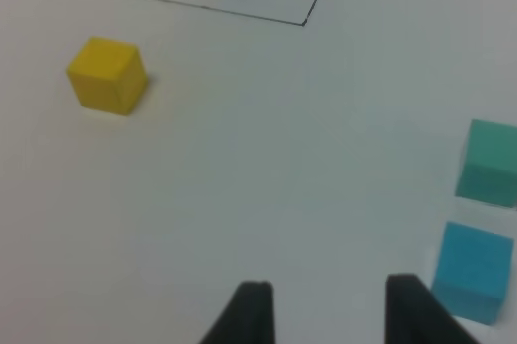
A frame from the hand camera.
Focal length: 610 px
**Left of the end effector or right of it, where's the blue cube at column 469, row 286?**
right

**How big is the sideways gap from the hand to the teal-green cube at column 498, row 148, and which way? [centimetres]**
right: 13.0

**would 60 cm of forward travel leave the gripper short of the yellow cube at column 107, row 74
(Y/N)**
N

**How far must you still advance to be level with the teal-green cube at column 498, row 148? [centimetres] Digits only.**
26.0

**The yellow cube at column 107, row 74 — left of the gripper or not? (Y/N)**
Y

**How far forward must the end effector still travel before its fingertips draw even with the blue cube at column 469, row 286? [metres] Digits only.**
0.177

